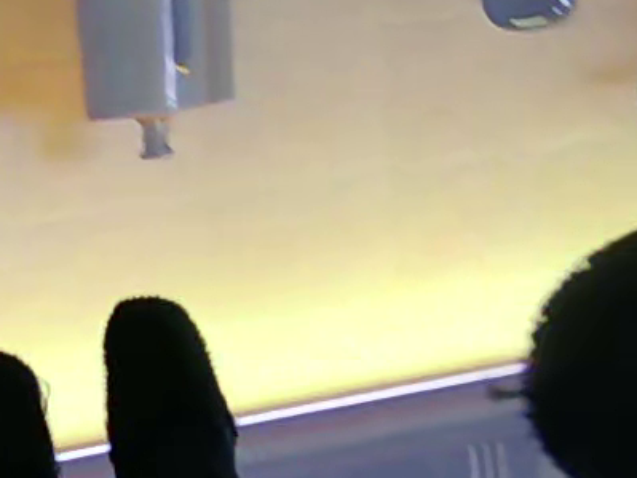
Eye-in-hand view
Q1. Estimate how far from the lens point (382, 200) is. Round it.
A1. 0.66 meters

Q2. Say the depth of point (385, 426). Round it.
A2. 0.69 meters

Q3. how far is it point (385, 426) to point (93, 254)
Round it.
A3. 0.26 meters

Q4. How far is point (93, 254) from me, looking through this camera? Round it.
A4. 0.55 meters

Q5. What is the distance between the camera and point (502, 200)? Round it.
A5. 0.71 meters

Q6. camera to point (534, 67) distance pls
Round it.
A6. 0.71 meters

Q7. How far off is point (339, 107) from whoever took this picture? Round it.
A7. 0.63 meters

